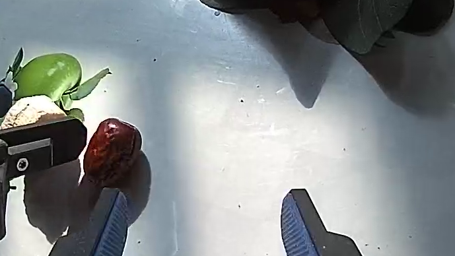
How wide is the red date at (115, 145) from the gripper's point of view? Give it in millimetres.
20 mm.
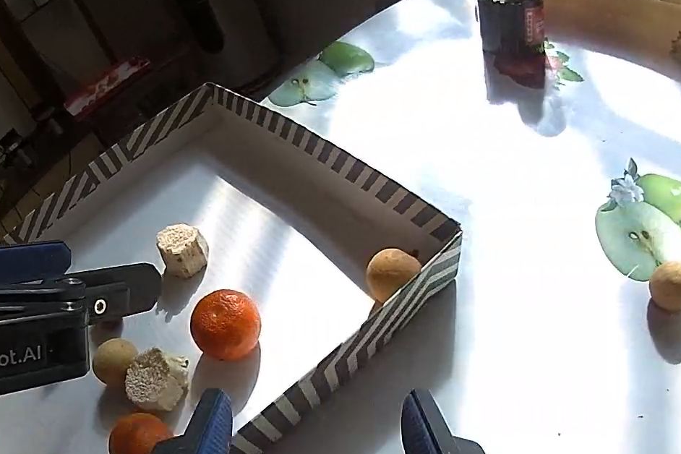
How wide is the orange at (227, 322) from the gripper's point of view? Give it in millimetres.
33 mm.
